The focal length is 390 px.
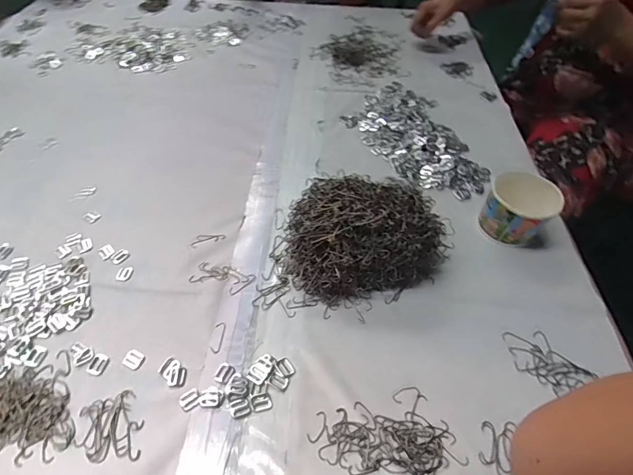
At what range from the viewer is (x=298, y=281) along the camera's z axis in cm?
52.2

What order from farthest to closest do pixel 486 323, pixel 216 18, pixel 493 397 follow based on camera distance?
pixel 216 18 → pixel 486 323 → pixel 493 397

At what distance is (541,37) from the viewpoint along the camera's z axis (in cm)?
89.3

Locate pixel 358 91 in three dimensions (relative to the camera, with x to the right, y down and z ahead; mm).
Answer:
(87, -311, 829)

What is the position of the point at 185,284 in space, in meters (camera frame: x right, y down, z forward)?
(-0.178, 0.064, 0.509)

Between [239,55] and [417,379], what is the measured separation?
0.788 metres

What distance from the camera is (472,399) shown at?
0.452 meters

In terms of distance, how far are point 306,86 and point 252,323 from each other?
56.0 cm

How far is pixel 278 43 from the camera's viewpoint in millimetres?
940

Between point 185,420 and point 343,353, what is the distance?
193 mm

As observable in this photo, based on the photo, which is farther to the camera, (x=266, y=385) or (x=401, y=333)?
(x=401, y=333)

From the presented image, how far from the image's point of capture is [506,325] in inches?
20.17

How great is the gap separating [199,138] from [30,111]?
13.91 inches

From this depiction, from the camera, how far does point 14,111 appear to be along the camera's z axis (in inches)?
28.01

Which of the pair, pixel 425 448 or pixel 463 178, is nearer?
pixel 425 448

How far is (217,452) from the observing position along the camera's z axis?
0.393 metres

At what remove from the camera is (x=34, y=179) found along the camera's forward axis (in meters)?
0.612

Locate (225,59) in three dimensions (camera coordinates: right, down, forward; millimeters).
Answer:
(-211, -411, 875)

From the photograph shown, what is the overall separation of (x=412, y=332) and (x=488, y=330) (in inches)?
3.75

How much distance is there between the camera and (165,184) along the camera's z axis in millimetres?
624

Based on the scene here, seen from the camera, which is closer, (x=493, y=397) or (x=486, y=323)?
(x=493, y=397)

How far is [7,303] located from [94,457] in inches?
9.49

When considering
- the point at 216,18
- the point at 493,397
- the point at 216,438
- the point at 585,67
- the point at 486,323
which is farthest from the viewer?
the point at 216,18
